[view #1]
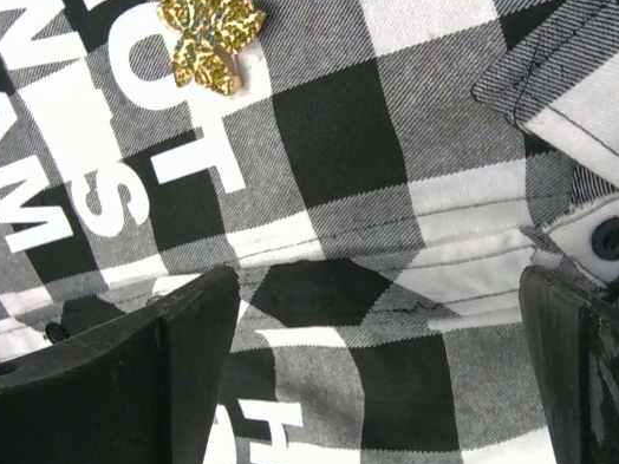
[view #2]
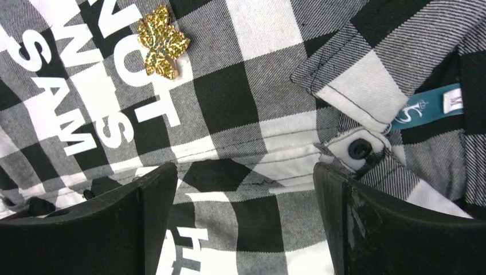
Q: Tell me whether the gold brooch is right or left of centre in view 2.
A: left
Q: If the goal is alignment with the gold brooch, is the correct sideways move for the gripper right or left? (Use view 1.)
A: left
